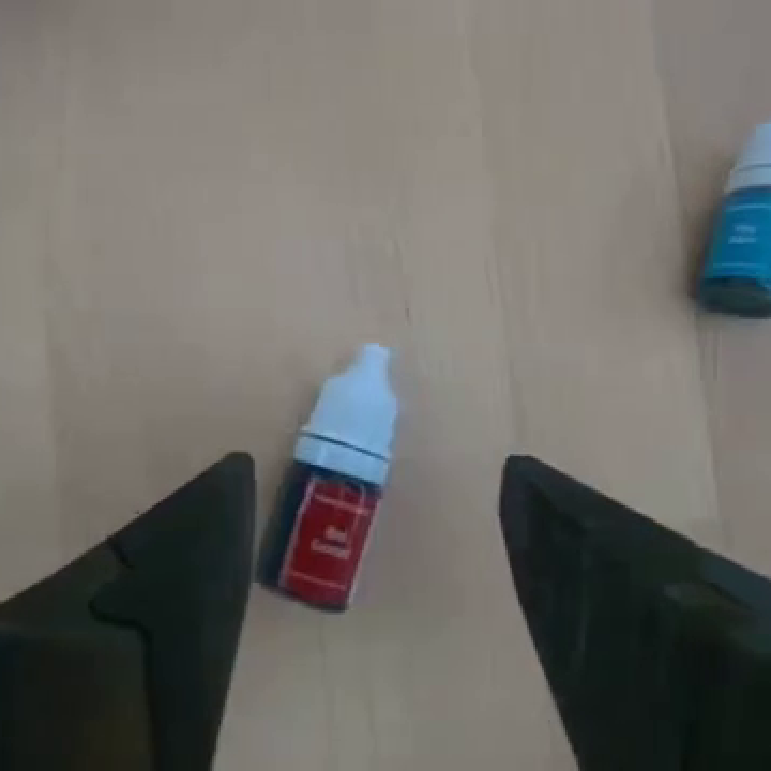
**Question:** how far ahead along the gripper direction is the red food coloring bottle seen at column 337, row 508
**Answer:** 14 millimeters.

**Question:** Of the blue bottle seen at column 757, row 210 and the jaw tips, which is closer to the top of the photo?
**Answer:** The blue bottle seen at column 757, row 210.

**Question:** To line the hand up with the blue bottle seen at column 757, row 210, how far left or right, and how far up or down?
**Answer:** 85 millimeters to the right, 39 millimeters up.

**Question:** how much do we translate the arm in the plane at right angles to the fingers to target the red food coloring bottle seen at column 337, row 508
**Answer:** 6 millimeters to the left, 9 millimeters down.

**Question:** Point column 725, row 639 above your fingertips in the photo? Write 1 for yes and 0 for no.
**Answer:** 0.

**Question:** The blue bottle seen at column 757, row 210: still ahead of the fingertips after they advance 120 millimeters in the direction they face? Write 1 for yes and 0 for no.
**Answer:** 0

